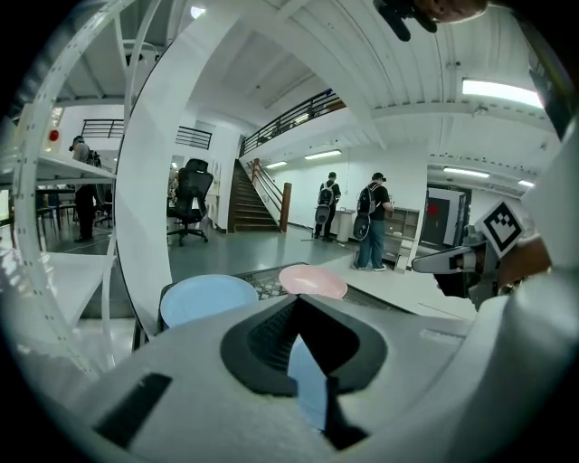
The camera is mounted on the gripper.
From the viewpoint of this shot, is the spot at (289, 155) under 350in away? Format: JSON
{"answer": true}

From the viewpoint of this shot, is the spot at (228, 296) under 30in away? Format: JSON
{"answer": true}

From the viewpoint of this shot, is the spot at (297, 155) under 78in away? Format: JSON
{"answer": false}

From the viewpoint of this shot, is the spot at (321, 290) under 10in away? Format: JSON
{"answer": false}

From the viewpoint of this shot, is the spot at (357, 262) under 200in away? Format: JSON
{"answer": true}

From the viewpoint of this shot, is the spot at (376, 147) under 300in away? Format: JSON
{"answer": true}

